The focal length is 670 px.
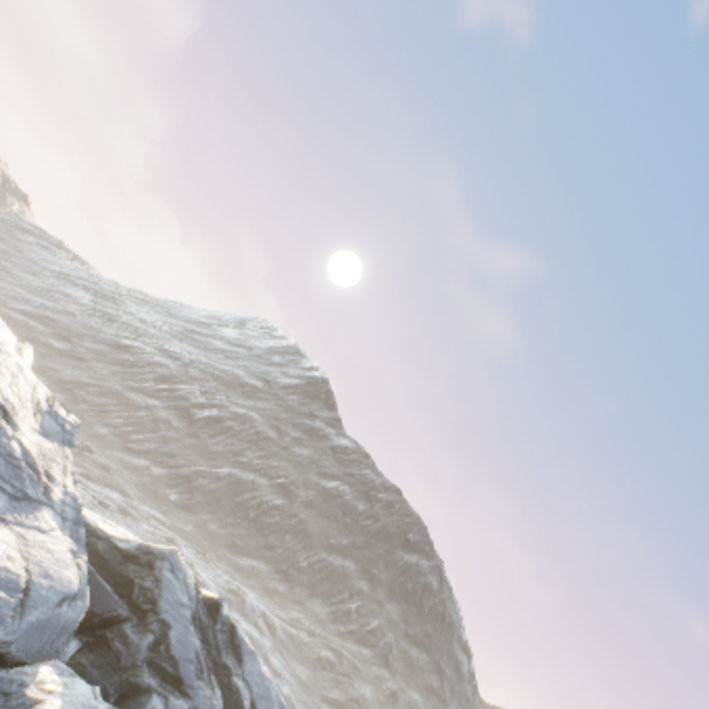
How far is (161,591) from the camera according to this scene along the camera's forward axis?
22414 millimetres

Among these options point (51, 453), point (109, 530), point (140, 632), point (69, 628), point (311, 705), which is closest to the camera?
point (69, 628)

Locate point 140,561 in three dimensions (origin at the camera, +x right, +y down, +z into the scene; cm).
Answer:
(-793, 778, 2357)

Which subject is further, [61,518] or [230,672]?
[230,672]

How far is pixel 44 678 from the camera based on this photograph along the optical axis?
15.3m

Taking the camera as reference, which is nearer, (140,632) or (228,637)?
(140,632)

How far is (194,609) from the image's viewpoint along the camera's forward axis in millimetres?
23426

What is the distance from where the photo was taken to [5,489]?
1642 centimetres

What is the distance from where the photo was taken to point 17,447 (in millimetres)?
17534

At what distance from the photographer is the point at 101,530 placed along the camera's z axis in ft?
81.3

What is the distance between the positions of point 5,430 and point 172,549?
8949 millimetres

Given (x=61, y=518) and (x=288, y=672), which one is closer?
(x=61, y=518)

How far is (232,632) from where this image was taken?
24619 millimetres

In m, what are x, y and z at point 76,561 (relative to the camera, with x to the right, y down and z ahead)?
(-7.62, 5.75, 17.39)

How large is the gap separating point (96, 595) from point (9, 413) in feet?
23.6

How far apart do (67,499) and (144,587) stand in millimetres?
5442

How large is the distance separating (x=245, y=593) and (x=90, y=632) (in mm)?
52270

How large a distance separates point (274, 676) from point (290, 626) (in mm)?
19817

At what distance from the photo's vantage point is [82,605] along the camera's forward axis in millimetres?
17242

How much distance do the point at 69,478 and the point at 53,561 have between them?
3.75 m

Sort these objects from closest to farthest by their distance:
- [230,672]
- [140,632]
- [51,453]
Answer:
[51,453] → [140,632] → [230,672]

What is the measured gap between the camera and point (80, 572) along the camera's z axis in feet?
56.6

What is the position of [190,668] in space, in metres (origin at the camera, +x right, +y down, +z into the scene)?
(-5.65, 10.82, 21.26)
